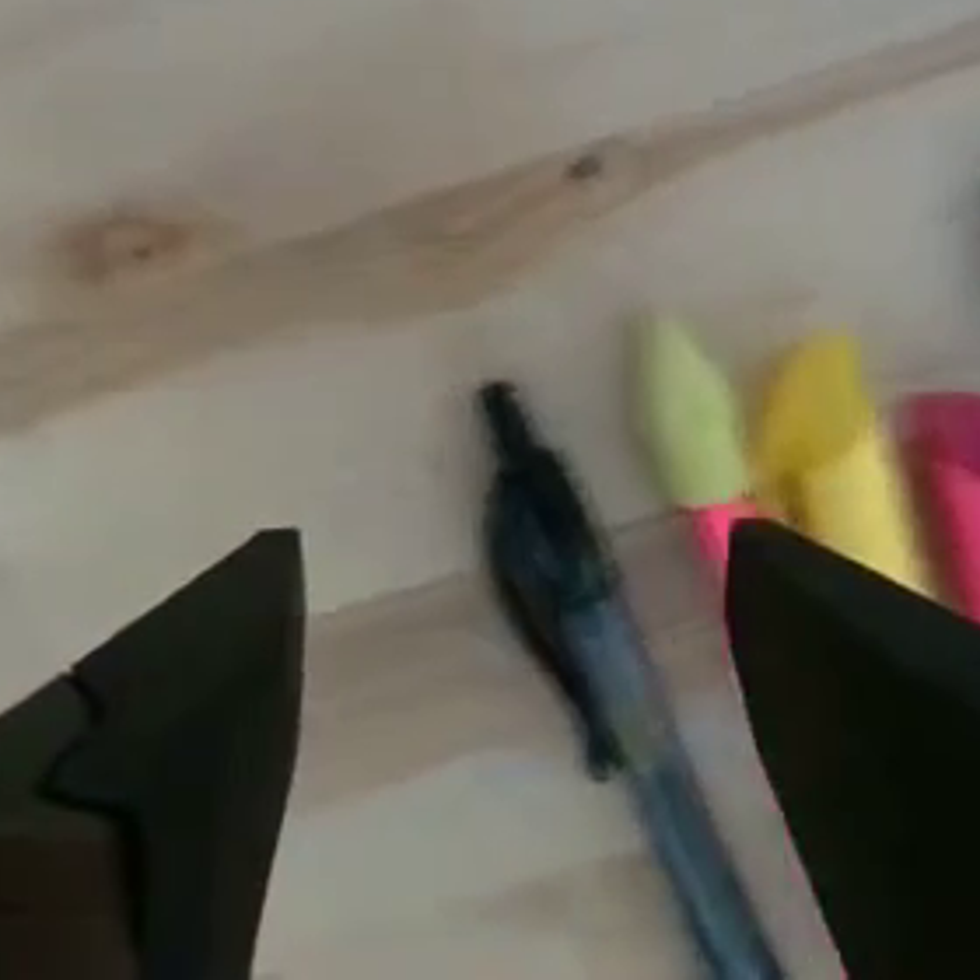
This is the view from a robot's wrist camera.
what is distance between the yellow-green cap at (691,407) and the black pen at (638,719)
Tell me briefly. Answer: They're about 4 cm apart.
Give me the depth of the black pen at (638,719). Tell me briefly. Answer: That's 16 cm.
Depth reading at the yellow-green cap at (691,407)? Tell me briefly. Answer: Maybe 15 cm.
